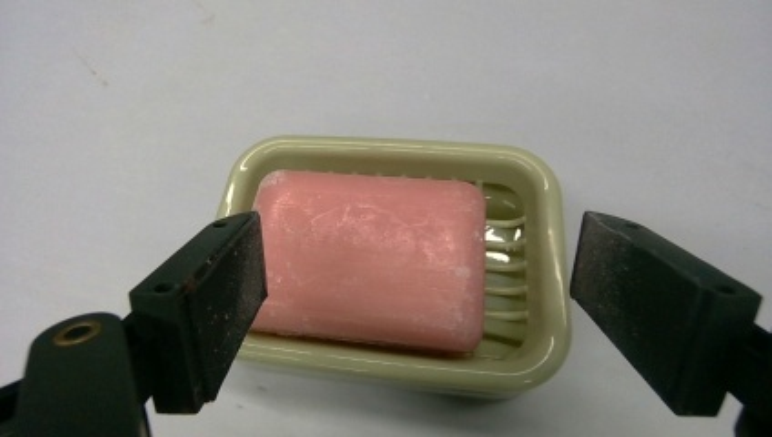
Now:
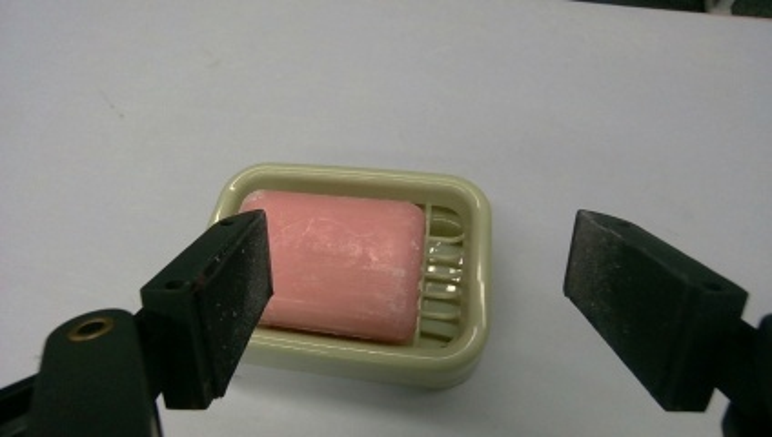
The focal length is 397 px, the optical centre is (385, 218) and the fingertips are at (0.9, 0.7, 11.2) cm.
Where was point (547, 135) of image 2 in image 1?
[606, 94]
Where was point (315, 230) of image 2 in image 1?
[354, 220]
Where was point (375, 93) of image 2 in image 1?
[400, 49]
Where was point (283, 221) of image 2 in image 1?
[311, 209]
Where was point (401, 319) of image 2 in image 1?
[468, 330]
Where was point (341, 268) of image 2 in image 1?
[390, 268]
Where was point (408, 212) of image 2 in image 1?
[467, 194]
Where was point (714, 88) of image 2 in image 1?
out of view
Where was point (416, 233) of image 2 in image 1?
[478, 221]
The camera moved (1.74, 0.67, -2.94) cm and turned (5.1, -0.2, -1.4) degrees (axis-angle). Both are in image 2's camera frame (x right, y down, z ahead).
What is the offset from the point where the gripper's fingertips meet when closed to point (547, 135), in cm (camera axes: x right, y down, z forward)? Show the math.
Same point in image 1: (606, 94)
Lens distortion: small
With the camera's turn undone = (606, 94) rotated by (-5.1, 0.2, 1.4) degrees = (605, 137)
Shift in x = 605 − 547 = 58 px
Pixels from centre = 605 − 385 = 220 px
Depth = (focal length × move right − pixels from centre × move ahead) / shift = (397 × 1.74 − 220 × (-2.94)) / 58 = (690.78 − (-646.8)) / 58 = 1337.58 / 58 = 23.1 cm
Right of the camera = (x − centre x) × depth / focal length = (547 − 385) × 23.1 / 397 = 9.4 cm
Down from the camera = (y − centre y) × depth / focal length = (135 − 218) × 23.1 / 397 = -4.8 cm
Offset = (right, down, depth) − fingertips = (9.4, -4.8, 23.1) − (0.9, 0.7, 11.2) = (8.5, -5.5, 11.9) cm
Between the fingers? no
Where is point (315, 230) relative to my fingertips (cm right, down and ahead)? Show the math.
Same point in image 1: (354, 220)
Lens distortion: small
With the camera's turn undone = (354, 220) rotated by (-5.1, 0.2, 1.4) degrees = (355, 255)
Shift in x = 355 − 315 = 40 px
Pixels from centre = 355 − 385 = -30 px
Depth = (focal length × move right − pixels from centre × move ahead) / shift = (397 × 1.74 − (-30) × (-2.94)) / 40 = (690.78 − 88.2) / 40 = 602.58 / 40 = 15.1 cm
Right of the camera = (x − centre x) × depth / focal length = (315 − 385) × 15.1 / 397 = -2.7 cm
Down from the camera = (y − centre y) × depth / focal length = (230 − 218) × 15.1 / 397 = 0.5 cm
Offset = (right, down, depth) − fingertips = (-2.7, 0.5, 15.1) − (0.9, 0.7, 11.2) = (-3.6, -0.2, 3.9) cm
Between the fingers? no
